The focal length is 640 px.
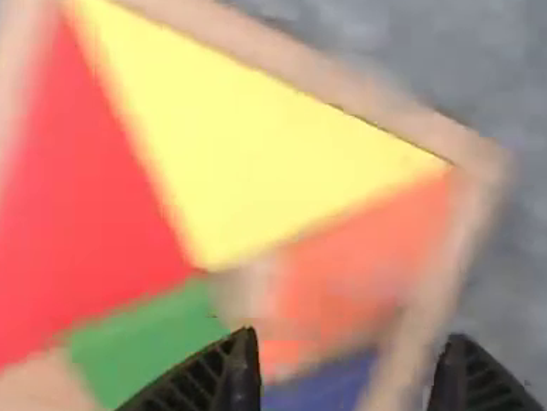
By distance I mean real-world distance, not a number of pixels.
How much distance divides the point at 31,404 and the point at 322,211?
0.089m

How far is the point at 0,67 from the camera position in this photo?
14.8 centimetres

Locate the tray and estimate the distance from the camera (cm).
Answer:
[269,60], 15.8 cm

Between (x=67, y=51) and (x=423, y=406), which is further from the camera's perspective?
(x=423, y=406)

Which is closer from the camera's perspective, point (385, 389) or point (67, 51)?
point (67, 51)

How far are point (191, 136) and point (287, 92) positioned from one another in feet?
0.085

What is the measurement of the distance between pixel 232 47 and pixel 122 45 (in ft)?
0.082

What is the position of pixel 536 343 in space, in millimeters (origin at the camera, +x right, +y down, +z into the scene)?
(79, 41, 185)

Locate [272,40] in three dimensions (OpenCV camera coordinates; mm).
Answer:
(0, -40, 157)

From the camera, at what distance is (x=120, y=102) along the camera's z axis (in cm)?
15.3

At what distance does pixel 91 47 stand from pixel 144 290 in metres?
0.059

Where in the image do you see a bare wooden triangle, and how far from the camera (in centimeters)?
(3, 400), 16.1 centimeters

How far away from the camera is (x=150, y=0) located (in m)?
0.150

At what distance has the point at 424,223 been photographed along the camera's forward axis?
0.173 m

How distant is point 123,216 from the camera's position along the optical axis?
0.158 m

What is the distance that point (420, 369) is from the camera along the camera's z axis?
180 millimetres

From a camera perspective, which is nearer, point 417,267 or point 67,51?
point 67,51

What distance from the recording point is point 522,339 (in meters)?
0.184

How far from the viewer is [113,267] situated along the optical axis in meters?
0.160
